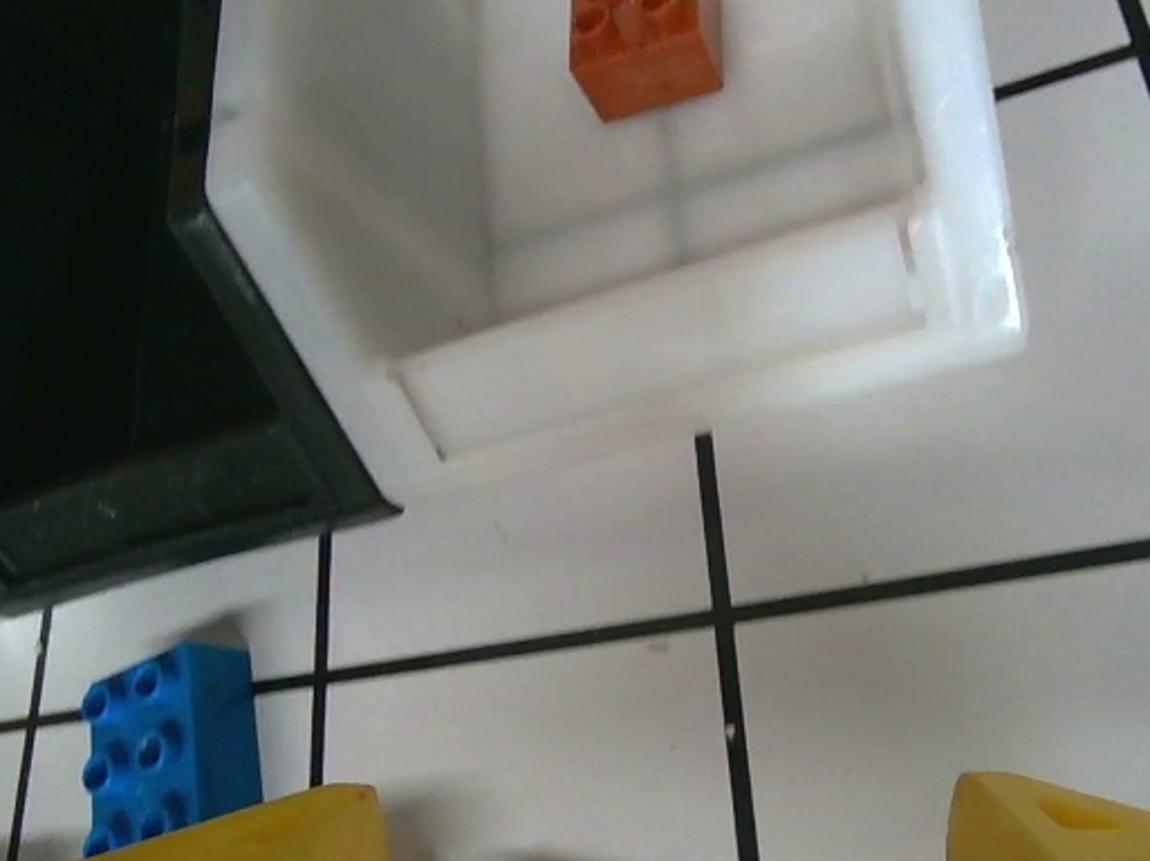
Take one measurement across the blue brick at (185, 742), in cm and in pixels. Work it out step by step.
Actual span ≈ 3.6 cm
Edge pixels: (90, 751), (256, 736)
Apparent span = √((256 - 90)² + (751 - 736)²) = 167 px
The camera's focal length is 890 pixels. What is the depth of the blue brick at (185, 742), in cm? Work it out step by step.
Distance = focal length · actual span / apparent span = 890 · 3.6 / 167 = 19.2 cm
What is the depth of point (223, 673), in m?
0.208
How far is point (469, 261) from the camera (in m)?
0.210
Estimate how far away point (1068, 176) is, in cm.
17.4
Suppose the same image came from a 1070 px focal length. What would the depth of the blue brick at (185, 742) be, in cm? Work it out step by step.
Distance = focal length · actual span / apparent span = 1070 · 3.6 / 167 = 23.1 cm
